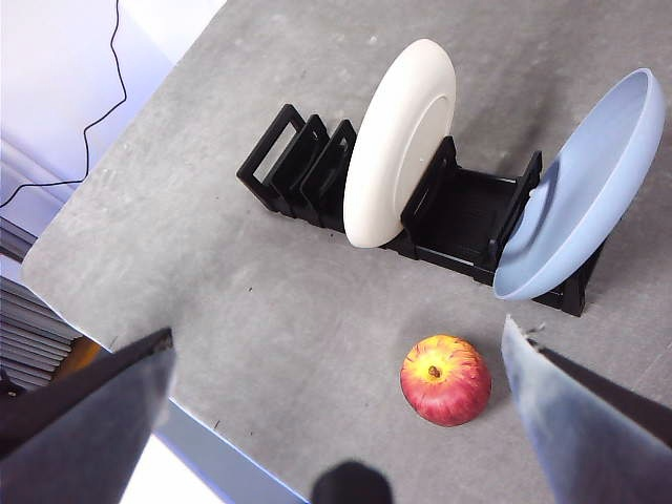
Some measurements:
I'm aiming for the red apple: left or right from here? Answer: right
In the gripper frame, how far must I translate up or down so I'm aligned with the cream-white plate located at (399, 142) in cm? Answer: 1.7 up
What vertical offset, in the gripper frame, lies between the red apple and the gripper's approach axis in cm? Answer: 15.8 down
Where does the blue plate located at (578, 201) sit laterally compared with the fingertips in cm? Answer: 20.2 to the right
sideways offset the cream-white plate located at (399, 142) vs gripper
[cm] Answer: 4.4 to the right
Estimate depth: the blue plate located at (578, 201). [cm] Leave out the unit. Answer: 41.0
